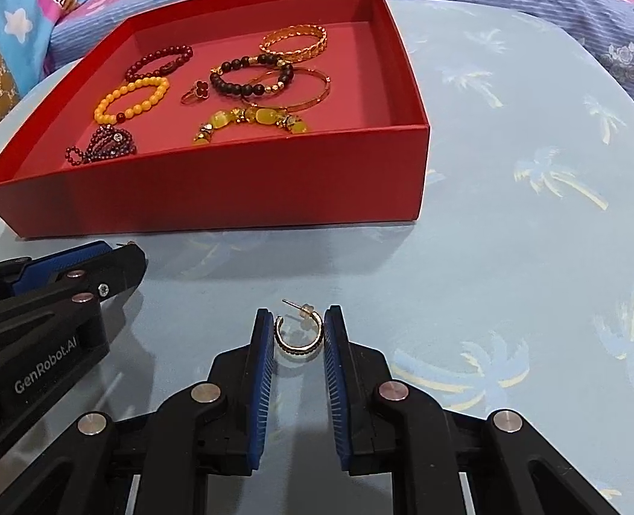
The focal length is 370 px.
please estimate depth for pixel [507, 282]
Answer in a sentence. The camera's distance to pixel [507, 282] comes out to 137 mm.
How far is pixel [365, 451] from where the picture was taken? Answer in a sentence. The distance from the camera to pixel [365, 451] is 68 mm.
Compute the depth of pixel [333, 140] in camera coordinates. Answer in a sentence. Along the camera's viewing axis, pixel [333, 140] is 121 mm out.
